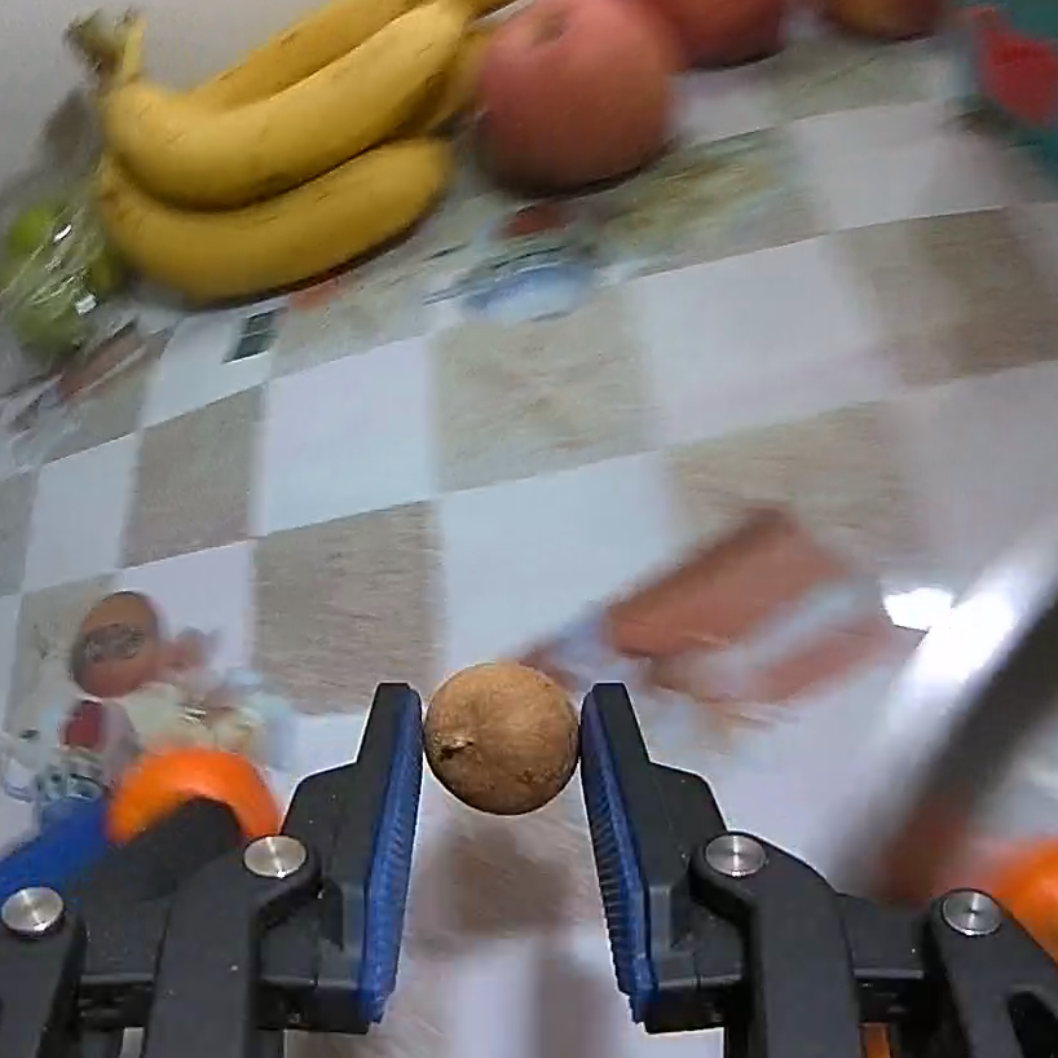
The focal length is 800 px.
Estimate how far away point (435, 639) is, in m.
0.214
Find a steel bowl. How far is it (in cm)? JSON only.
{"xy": [1052, 709], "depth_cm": 13.9}
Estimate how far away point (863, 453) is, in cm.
18.8
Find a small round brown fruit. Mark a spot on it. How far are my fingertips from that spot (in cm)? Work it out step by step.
Where the fingertips would meet: at (498, 723), depth ≈ 12.9 cm
Small round brown fruit: at (498, 726), depth ≈ 11.6 cm
Forward = object depth − fingertip depth = 11.6 − 12.9 = -1.3 cm
Right of the fingertips ≈ 0.0 cm
Down from the fingertips ≈ -0.3 cm
Total distance = √(forward² + right² + down²) = √((-1.3)² + 0.0² + (-0.3)²) = 1.3 cm
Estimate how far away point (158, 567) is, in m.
0.267
